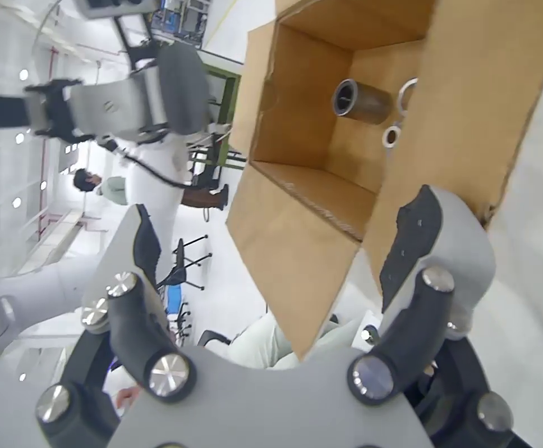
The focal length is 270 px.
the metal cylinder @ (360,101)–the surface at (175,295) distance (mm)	4439
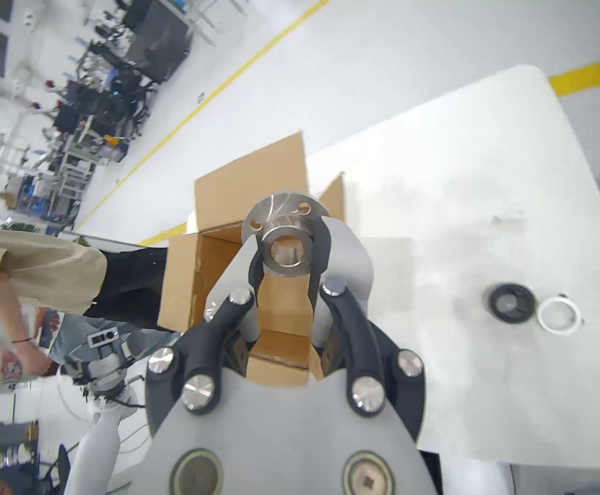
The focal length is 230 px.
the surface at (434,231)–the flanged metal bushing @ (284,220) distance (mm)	356
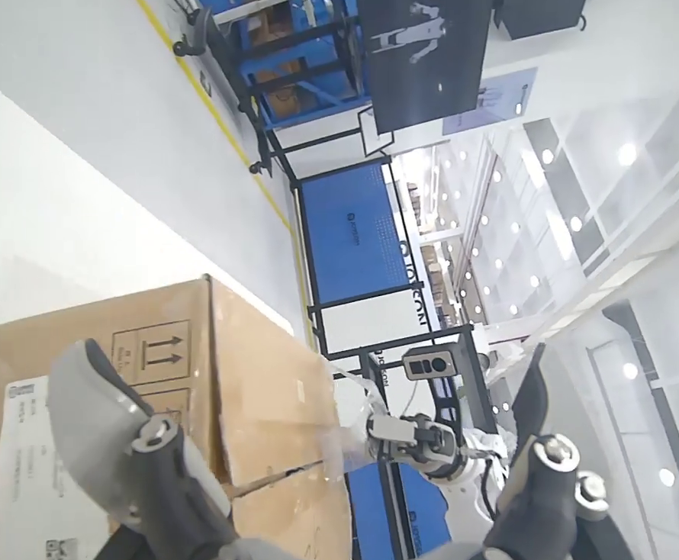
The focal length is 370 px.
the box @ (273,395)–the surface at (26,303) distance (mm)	195
